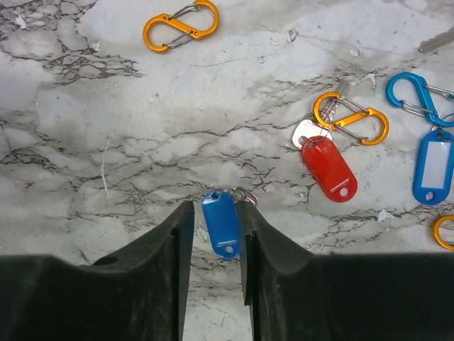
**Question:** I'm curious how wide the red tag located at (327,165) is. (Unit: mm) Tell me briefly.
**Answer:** 21 millimeters or so.

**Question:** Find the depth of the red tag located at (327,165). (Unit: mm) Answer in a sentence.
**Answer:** It's about 181 millimeters away.

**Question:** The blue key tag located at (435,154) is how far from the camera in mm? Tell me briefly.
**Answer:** About 177 millimeters from the camera.

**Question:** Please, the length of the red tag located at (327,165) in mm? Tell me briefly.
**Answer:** Estimated 48 millimeters.

